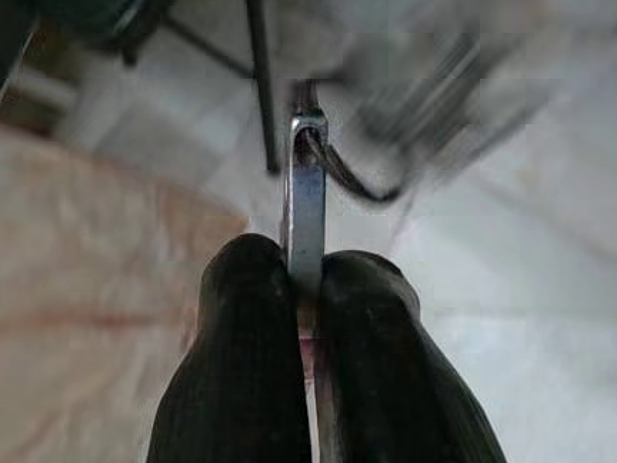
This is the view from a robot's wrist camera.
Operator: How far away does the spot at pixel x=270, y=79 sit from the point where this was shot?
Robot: about 839 mm
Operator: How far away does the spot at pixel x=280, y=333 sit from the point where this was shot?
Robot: about 72 mm
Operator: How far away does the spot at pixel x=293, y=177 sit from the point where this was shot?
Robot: about 88 mm
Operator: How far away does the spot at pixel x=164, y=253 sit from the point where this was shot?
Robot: about 558 mm
